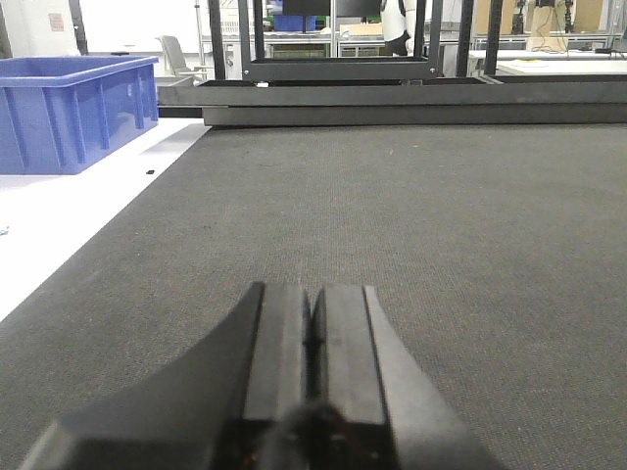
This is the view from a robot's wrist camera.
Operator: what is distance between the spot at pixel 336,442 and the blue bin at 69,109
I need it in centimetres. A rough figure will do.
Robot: 86 centimetres
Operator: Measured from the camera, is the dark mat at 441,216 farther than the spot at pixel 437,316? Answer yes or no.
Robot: yes
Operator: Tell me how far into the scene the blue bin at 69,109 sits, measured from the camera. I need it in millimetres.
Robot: 803 millimetres
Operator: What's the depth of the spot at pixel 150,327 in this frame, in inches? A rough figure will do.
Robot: 14 inches
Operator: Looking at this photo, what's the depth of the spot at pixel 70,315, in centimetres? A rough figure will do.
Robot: 38 centimetres
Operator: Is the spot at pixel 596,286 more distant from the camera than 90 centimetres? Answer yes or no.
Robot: no
